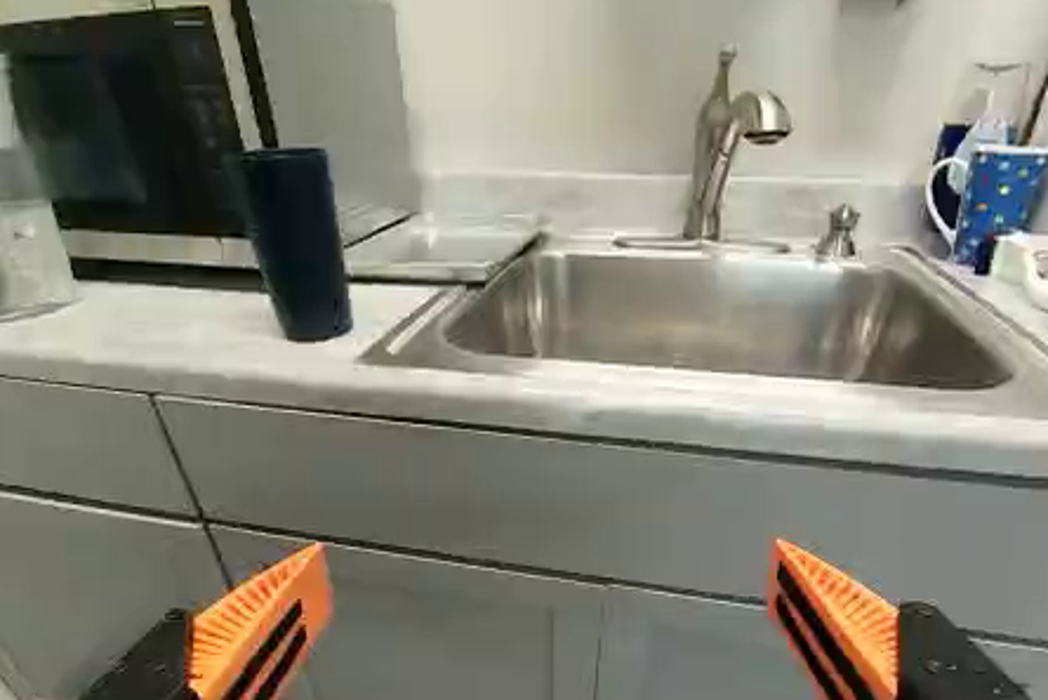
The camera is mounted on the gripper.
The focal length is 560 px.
To look directly at the microwave at [170, 69], should a person sharing the camera's viewpoint turn right or left? Answer: left
If you covered the right half of this photo with your hand, would most of the faucet still be visible? Answer: no
Would you need to add to the faucet's x-coordinate to reach the centre's x? Answer: no
